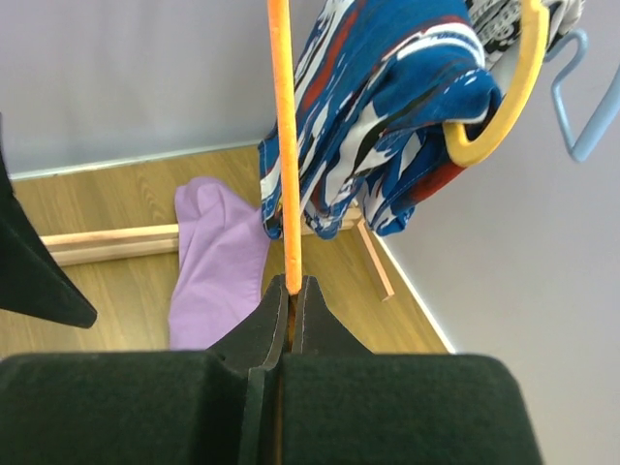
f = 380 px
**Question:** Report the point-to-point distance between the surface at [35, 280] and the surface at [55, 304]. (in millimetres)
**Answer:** 18

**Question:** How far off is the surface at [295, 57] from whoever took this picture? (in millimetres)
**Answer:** 583

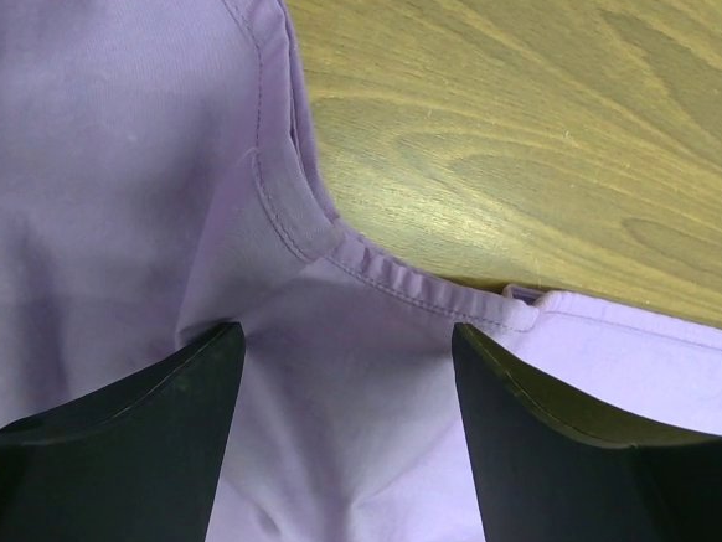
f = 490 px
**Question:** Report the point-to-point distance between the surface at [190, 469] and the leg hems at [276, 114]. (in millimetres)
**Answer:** 100

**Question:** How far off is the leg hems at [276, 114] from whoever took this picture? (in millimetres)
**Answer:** 147

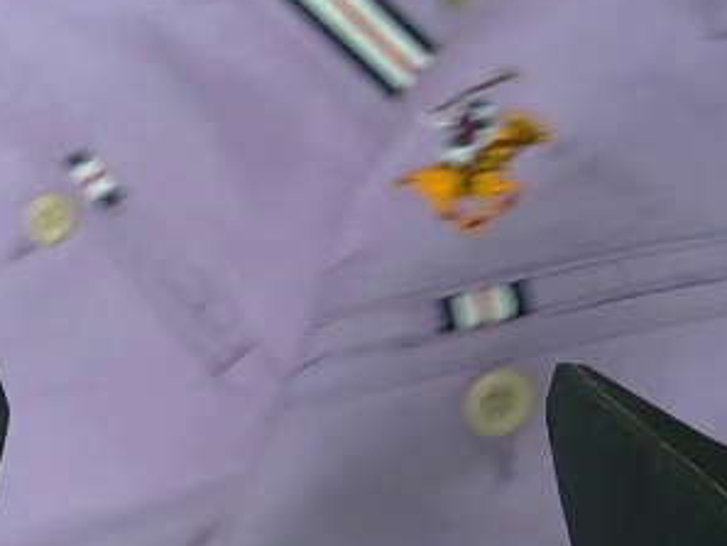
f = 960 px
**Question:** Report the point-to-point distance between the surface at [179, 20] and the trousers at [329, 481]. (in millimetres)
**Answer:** 135

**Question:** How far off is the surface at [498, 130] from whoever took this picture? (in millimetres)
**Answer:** 204

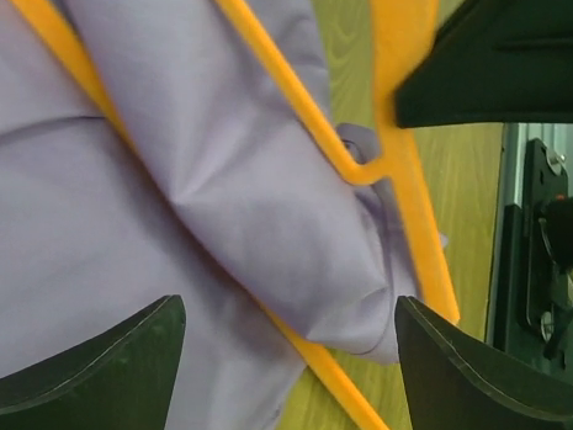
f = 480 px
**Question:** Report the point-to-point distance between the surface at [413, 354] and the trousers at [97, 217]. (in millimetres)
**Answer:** 118

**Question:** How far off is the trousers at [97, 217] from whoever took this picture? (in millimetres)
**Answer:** 175

